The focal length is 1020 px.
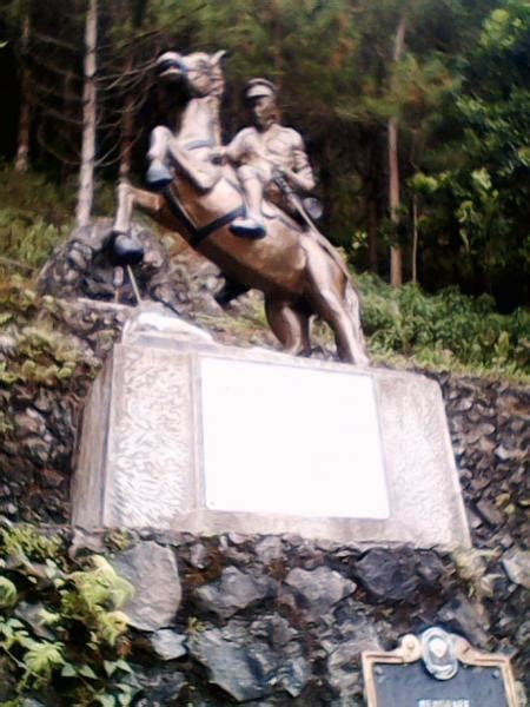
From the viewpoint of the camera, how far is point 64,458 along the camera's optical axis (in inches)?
302

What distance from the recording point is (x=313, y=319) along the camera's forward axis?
12133 mm

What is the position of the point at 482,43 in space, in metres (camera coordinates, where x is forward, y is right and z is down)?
(12.27, 2.60, -3.72)

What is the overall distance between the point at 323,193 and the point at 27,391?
10.3 meters

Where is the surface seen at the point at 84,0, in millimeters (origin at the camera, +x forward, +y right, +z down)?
(14750, -2603, -5080)

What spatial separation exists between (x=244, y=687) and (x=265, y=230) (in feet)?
11.1

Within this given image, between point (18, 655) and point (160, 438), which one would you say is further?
point (160, 438)

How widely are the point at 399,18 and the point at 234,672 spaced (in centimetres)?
1340

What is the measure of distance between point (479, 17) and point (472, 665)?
1324 centimetres

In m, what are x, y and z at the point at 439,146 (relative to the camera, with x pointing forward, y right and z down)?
(15.20, 2.60, -3.07)

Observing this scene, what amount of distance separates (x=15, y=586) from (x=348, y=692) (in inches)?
66.6

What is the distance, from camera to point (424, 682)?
15.6 feet

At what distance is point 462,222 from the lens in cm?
1298

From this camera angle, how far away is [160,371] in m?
6.17

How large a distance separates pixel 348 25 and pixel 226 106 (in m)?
2.26

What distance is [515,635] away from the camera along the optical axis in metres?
5.86

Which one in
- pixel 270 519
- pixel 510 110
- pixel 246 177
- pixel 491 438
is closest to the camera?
pixel 270 519

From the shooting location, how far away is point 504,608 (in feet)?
19.4

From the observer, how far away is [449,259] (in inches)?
586

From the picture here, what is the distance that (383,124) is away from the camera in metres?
16.5

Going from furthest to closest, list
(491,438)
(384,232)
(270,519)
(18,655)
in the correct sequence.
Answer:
(384,232) → (491,438) → (270,519) → (18,655)

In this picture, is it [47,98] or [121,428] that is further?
[47,98]

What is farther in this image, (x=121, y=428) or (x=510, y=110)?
(x=510, y=110)
